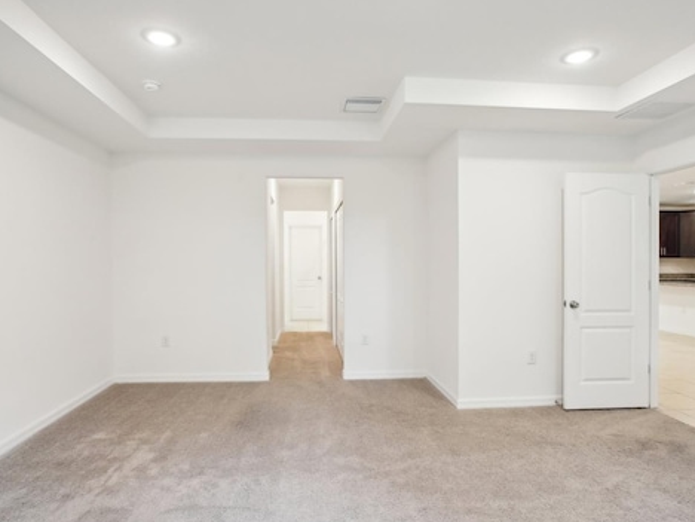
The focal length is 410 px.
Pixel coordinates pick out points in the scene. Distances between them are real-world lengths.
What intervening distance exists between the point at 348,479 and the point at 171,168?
3.52 metres

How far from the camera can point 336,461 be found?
256cm

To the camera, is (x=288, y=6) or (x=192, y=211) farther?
(x=192, y=211)

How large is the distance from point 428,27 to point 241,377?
3.59m

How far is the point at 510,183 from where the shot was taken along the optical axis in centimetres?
362

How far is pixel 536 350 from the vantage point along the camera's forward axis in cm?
364

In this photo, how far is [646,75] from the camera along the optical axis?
9.58 ft

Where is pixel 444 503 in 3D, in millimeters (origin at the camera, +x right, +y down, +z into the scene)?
(504, 1258, 2102)

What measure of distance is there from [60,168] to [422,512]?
370cm

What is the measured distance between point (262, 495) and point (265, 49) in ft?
8.52

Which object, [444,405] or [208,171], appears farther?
[208,171]

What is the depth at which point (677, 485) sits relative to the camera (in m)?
2.29

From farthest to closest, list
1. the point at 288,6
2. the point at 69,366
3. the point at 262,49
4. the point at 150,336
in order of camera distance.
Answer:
the point at 150,336 → the point at 69,366 → the point at 262,49 → the point at 288,6

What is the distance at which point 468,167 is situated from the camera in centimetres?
359

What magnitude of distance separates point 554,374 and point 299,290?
5690 mm

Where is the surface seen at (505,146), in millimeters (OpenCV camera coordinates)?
(1366, -981, 3618)

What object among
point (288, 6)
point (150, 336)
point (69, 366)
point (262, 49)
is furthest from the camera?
point (150, 336)

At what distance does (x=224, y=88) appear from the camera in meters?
3.18

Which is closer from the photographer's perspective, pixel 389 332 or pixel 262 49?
pixel 262 49

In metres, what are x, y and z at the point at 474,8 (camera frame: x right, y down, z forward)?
(0.66, -1.32, 2.22)

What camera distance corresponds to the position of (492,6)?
7.24 feet

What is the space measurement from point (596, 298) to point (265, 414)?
298cm

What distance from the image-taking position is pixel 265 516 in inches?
78.1
